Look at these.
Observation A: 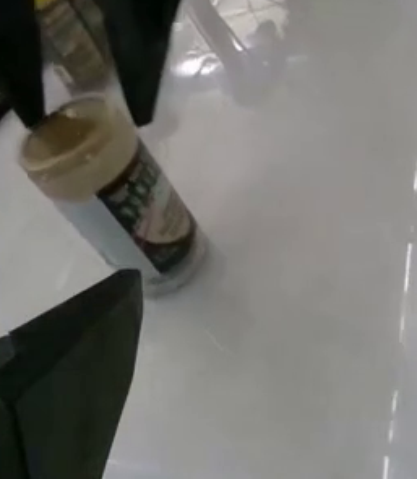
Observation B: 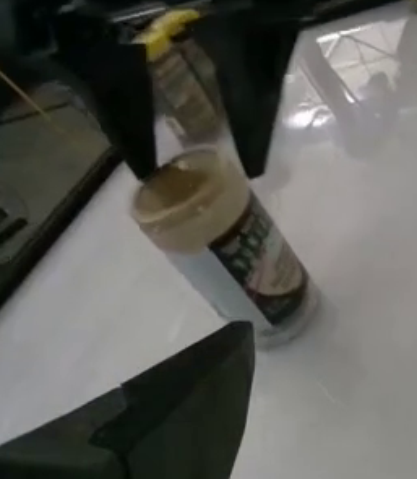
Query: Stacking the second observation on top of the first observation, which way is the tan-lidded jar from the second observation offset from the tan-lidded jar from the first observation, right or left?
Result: right
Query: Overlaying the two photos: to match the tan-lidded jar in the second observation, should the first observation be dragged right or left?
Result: right
